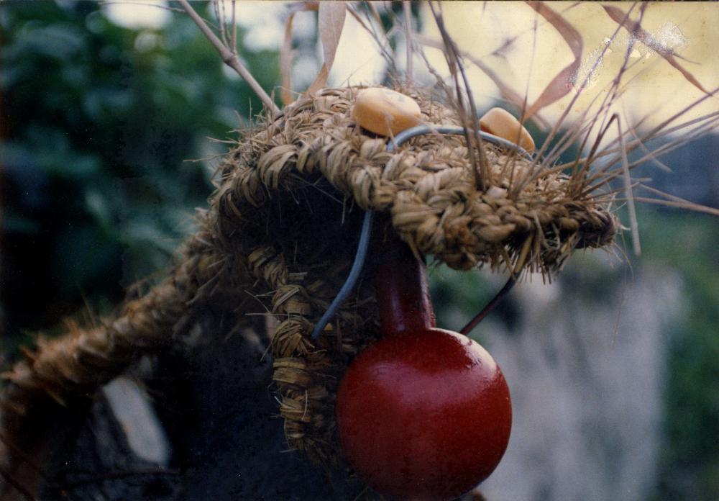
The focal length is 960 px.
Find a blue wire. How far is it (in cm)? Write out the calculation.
Location: (370, 213)
Endpoints: (312, 338), (461, 129)
Size in pixels = √((461 - 312)² + (338 - 129)²) = 257 px
Real size ≈ 6.2 cm
Distance from the camera = focal length · real size / size in pixels = 960 · 6.2 / 257 = 23.2 cm
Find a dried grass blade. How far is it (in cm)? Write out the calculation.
Location: (628, 193)
Endpoints: (617, 116), (638, 255)
Size in pixels = √((638 - 617)² + (255 - 116)²) = 141 px
Real size ≈ 3.0 cm
Distance from the camera = focal length · real size / size in pixels = 960 · 3.0 / 141 = 20.4 cm
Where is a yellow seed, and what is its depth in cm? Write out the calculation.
Location: (385, 111)
Endpoints: (354, 106), (420, 116)
Size in pixels = √((420 - 354)² + (116 - 106)²) = 67 px
Real size ≈ 1.6 cm
Distance from the camera = focal length · real size / size in pixels = 960 · 1.6 / 67 = 22.9 cm
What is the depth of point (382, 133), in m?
0.237
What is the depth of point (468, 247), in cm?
21.1
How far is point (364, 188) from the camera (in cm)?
22.0
